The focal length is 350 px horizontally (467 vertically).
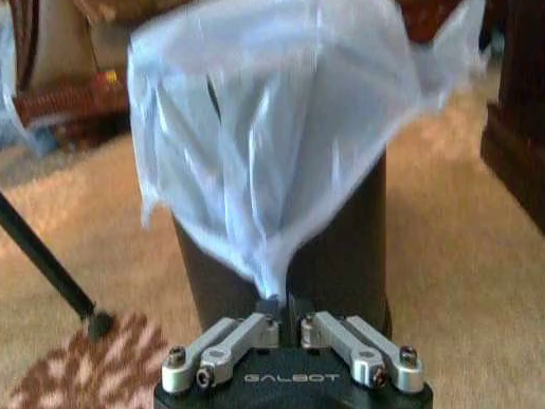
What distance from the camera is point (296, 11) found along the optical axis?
0.774ft

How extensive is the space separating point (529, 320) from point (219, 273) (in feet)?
1.089

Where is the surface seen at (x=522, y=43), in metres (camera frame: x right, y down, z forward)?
(0.371, -0.179, 0.519)

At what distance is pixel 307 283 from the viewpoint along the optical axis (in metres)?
0.295

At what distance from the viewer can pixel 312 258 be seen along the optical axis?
288mm

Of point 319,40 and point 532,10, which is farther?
point 532,10

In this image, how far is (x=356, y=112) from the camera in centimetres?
23.3

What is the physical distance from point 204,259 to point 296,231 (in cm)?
11.9

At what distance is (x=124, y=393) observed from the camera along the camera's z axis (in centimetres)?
40.1

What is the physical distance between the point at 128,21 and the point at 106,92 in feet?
0.547

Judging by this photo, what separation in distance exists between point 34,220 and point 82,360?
44.4cm

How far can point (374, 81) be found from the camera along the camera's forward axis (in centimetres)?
23.0

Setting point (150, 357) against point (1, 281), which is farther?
point (1, 281)

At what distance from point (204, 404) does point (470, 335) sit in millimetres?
354

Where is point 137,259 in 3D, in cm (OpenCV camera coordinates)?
(-23.4, 7.1, 58.8)

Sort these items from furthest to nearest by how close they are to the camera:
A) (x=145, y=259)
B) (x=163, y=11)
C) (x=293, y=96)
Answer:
(x=163, y=11) > (x=145, y=259) > (x=293, y=96)

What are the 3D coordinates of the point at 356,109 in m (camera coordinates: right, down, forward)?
(0.056, -0.047, 0.232)

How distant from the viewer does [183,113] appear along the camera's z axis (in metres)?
0.229

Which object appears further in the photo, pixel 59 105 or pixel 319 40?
pixel 59 105

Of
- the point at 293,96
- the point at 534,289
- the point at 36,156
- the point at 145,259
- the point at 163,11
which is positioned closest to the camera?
the point at 293,96

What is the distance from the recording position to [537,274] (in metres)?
0.413

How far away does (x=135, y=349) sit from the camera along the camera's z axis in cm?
44.6

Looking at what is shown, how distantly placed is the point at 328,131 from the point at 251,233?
73mm
